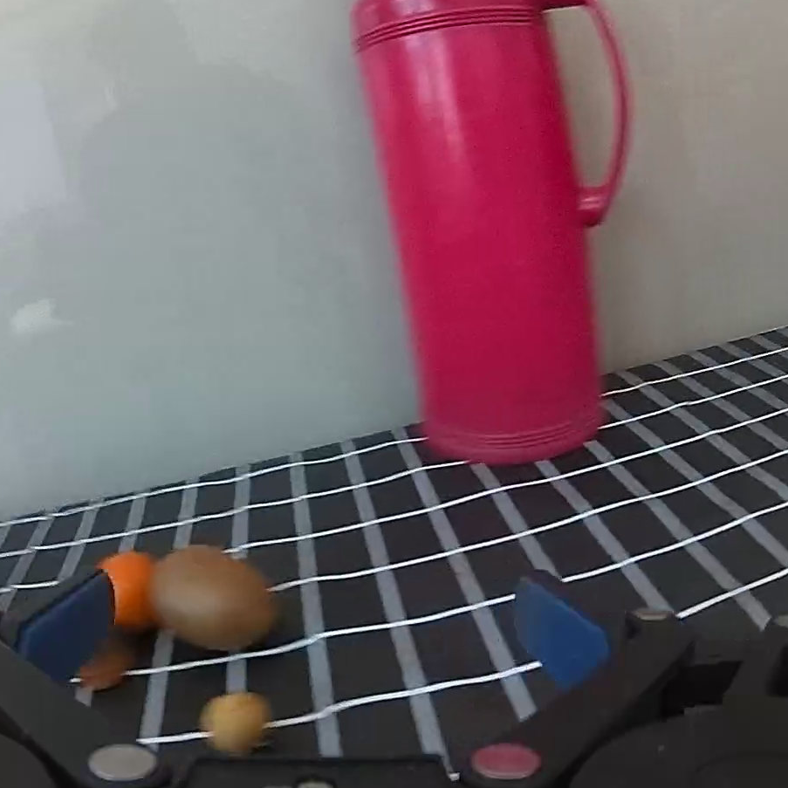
The depth at the tall pink plastic thermos flask is 14.1 inches.
The small brown fruit at pixel (212, 599) measures 2.4 inches across.
A string stretched from the small brown fruit at pixel (212, 599) to the tall pink plastic thermos flask at pixel (494, 208) would measure 10.4 inches.
